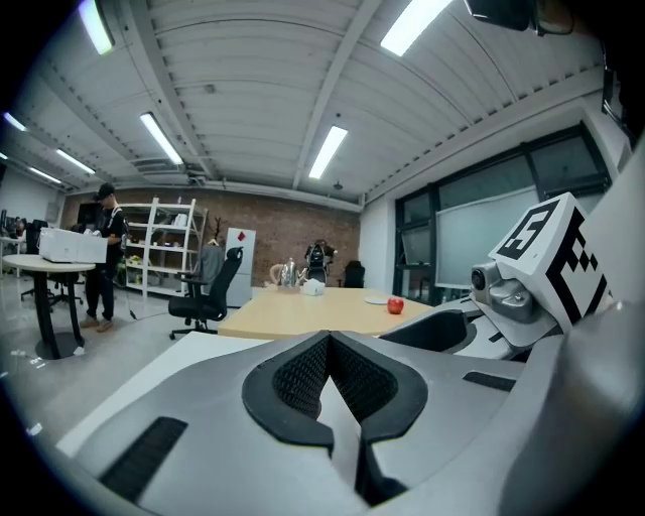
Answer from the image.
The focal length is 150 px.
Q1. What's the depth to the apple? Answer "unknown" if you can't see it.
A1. Roughly 66cm from the viewpoint.

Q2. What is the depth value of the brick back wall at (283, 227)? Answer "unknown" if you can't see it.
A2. I'd say 348cm.

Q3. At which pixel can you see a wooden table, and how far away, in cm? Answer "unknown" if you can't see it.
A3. (303, 315), 56cm

